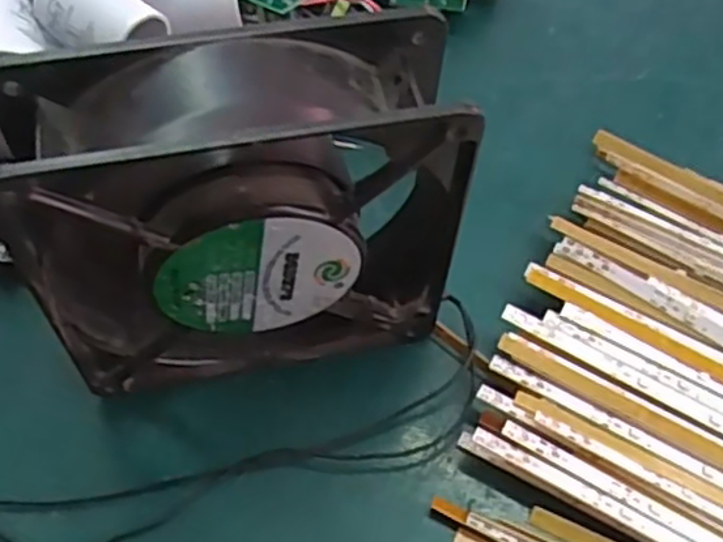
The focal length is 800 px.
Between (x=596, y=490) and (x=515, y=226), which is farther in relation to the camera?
(x=515, y=226)

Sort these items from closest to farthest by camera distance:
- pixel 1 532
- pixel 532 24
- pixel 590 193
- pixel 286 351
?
pixel 1 532 < pixel 286 351 < pixel 590 193 < pixel 532 24

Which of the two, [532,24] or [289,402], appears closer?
[289,402]

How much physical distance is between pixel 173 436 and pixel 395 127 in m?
0.139

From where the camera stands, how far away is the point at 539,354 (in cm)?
27.7

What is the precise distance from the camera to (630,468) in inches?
10.08

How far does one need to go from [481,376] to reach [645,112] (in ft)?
0.519

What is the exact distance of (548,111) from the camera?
35.4 cm

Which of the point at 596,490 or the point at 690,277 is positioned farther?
the point at 690,277

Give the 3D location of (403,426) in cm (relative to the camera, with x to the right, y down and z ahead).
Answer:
(1.4, 5.3, 27.3)

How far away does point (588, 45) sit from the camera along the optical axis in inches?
14.95

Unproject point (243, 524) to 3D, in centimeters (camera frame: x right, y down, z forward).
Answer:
(-3.8, 8.1, 25.7)

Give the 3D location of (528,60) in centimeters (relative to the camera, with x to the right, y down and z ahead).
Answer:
(7.7, -9.7, 37.1)

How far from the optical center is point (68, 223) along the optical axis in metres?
0.234

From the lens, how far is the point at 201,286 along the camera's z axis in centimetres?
22.9

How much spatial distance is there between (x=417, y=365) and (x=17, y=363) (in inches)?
5.56

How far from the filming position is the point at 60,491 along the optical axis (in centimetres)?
25.8

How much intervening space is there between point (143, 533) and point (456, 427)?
10.7cm

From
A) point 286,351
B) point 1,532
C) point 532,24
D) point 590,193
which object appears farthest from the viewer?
point 532,24

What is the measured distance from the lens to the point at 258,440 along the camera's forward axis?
27.1 cm

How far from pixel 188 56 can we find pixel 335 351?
123 millimetres

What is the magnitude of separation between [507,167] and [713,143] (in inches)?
3.69

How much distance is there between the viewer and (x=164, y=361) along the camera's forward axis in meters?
0.267
